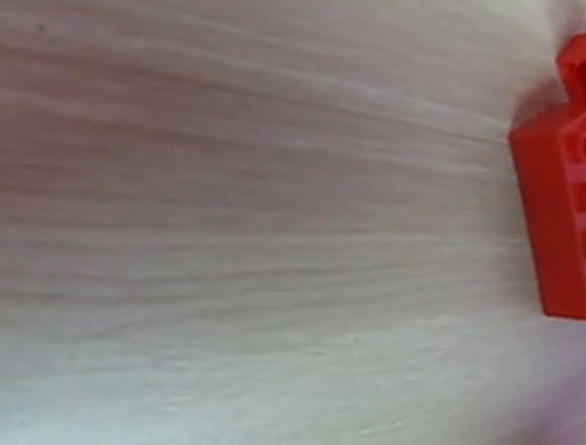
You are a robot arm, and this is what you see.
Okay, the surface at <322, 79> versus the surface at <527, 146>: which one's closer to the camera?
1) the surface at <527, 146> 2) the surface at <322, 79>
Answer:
2
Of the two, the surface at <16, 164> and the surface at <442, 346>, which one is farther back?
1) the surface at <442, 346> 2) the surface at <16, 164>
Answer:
1
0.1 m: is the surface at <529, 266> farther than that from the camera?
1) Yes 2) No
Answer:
1
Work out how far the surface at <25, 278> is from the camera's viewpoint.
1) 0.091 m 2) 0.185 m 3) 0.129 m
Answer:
3
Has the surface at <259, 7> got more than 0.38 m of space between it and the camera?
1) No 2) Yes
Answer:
1
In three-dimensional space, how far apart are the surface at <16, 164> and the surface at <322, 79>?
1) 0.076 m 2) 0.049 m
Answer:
1
